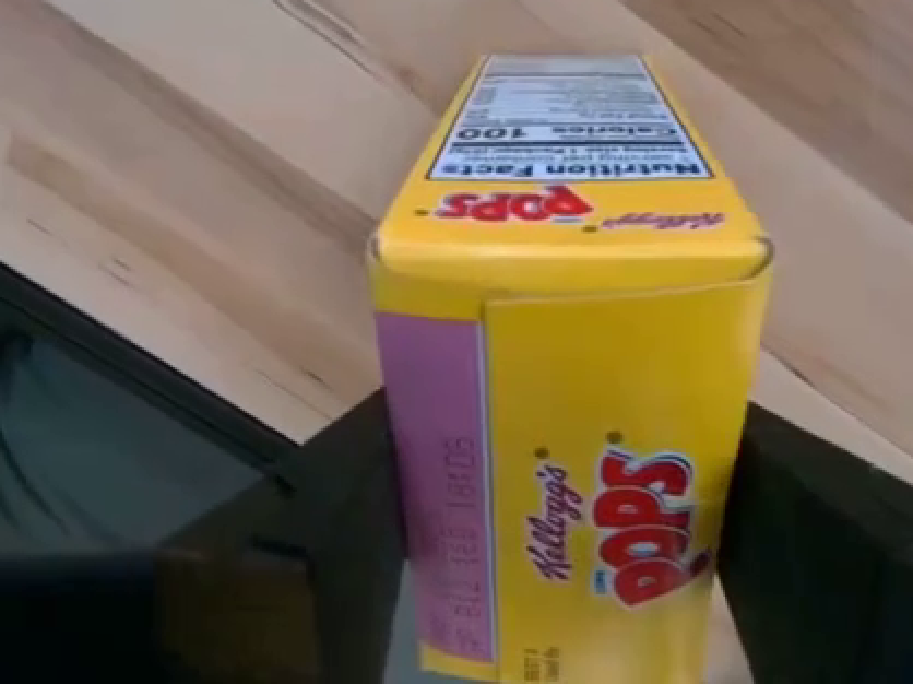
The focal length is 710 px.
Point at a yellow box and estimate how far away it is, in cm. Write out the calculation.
Location: (571, 261)
Edge pixels: (385, 370), (752, 370)
Apparent size = 752 - 385 = 367 px
True size ≈ 4.2 cm
Depth = focal length · true size / apparent size = 710 · 4.2 / 367 = 8.1 cm
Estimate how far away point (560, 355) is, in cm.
7.9
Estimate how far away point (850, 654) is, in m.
0.06
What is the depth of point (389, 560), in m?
0.08
